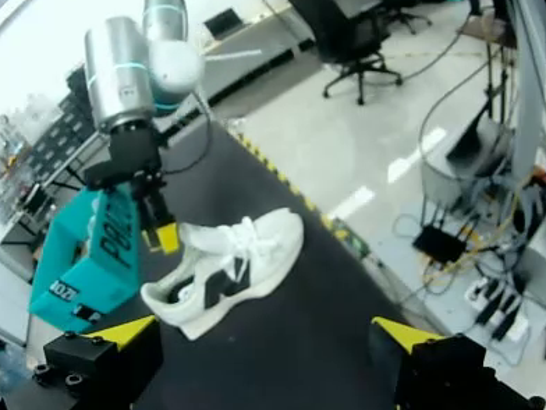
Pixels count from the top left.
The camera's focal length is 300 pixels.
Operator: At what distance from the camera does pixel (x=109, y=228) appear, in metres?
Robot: 0.645 m.
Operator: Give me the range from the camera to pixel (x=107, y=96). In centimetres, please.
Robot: 34.5 cm.
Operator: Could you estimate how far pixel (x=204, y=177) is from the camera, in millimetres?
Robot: 805 mm.
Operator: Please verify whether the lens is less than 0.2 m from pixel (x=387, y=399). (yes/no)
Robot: No.
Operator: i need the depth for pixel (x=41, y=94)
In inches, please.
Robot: 83.4 in.
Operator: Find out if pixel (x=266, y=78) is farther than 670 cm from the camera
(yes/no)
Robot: No.
